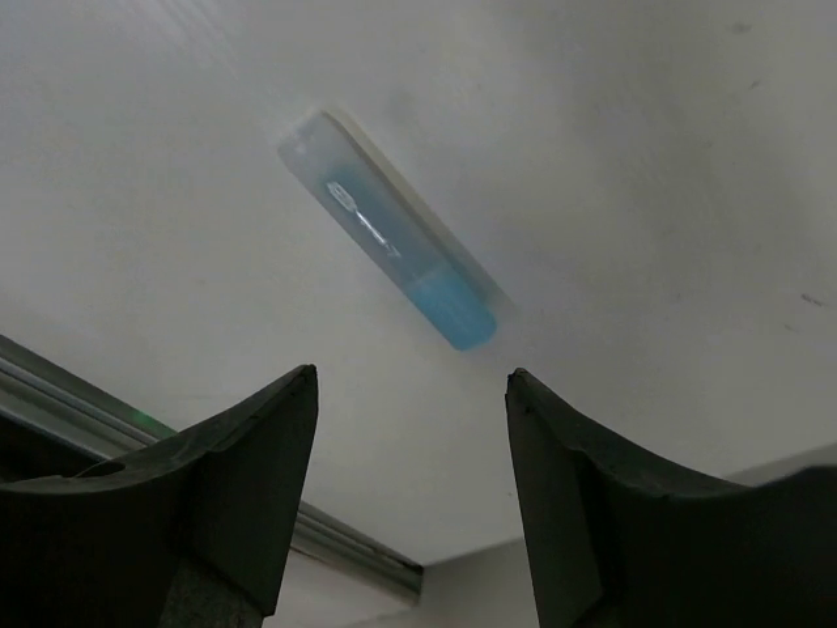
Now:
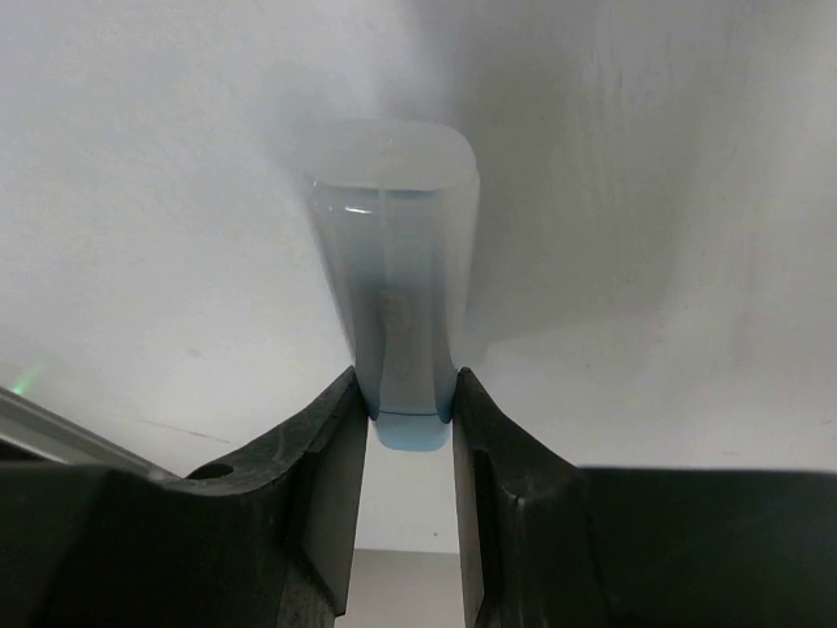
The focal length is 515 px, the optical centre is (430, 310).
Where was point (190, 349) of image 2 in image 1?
[195, 272]
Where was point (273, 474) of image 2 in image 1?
on the gripper
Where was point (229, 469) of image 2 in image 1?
on the gripper
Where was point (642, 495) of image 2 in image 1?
on the gripper
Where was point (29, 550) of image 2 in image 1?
on the gripper
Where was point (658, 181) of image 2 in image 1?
out of view
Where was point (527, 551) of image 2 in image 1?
on the gripper
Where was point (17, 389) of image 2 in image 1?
[111, 384]
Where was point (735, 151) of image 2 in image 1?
out of view
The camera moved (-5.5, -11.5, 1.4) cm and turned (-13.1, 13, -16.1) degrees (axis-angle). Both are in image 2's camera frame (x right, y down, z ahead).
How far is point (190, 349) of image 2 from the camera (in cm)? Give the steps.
Same point in image 1: (195, 272)
Lens distortion: small
Corrected for the turn = (195, 272) rotated by (13.1, -13, 16.1) degrees = (57, 37)
Parallax in y = 37 - 349 = -312 px
Pixels from centre = 37 - 310 = -273 px
Depth = (focal length · move down - pixels from centre · move ahead) / parallax = (515 · (-11.5) - (-273) · 1.4) / (-312) = (-5922.5 - (-382.2)) / (-312) = -5540.3 / (-312) = 17.8 cm
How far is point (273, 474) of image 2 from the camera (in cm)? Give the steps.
Same point in image 1: it moves with the camera, so can't triangulate
Depth by eye ≈ 7.2 cm
